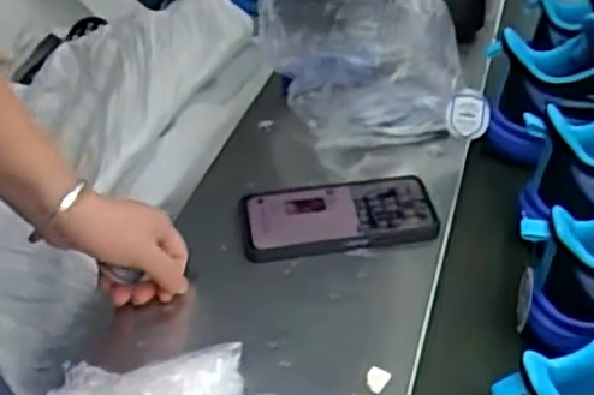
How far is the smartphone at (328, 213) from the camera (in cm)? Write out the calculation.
Edges: (242, 230), (434, 206)
Physical size across the line of sight: about 16.5 cm
Size in pixels = sqrt((434 - 242)^2 + (230 - 206)^2) = 193 px
Focal length: about 820 px
Depth = focal length * physical size / size in pixels = 820 * 16.5 / 193 = 70.1 cm
